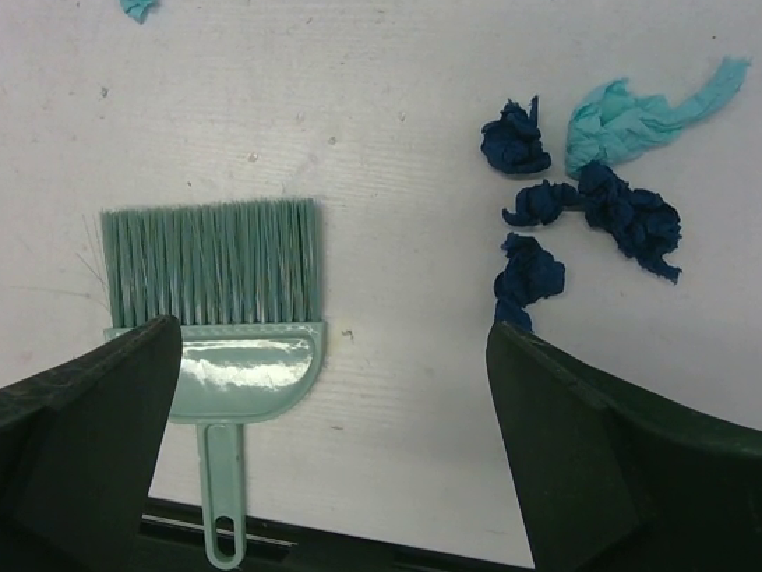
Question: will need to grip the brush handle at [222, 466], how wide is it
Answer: About 2.3 cm.

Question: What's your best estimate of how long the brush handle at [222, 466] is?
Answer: Roughly 7.8 cm.

